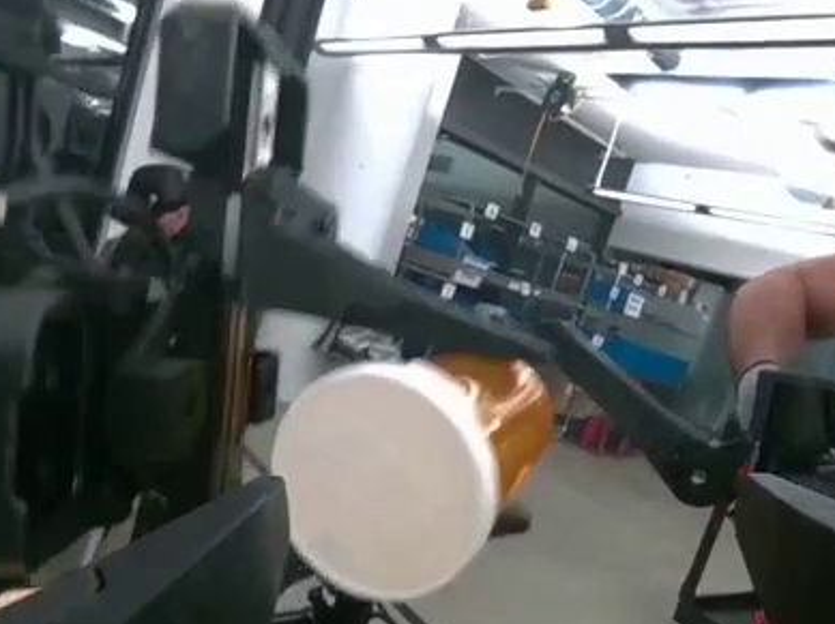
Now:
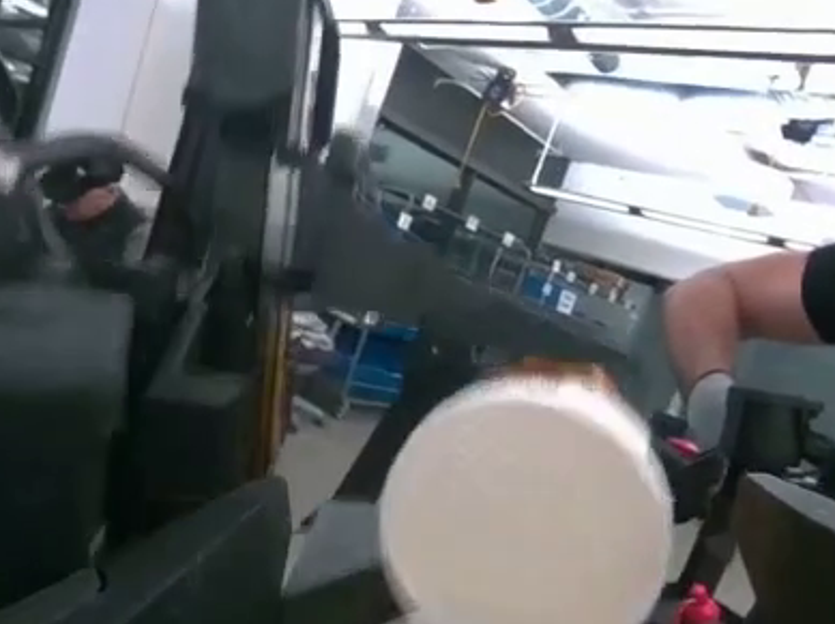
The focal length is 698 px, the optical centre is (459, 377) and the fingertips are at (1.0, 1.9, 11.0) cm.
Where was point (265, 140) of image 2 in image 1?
[217, 173]
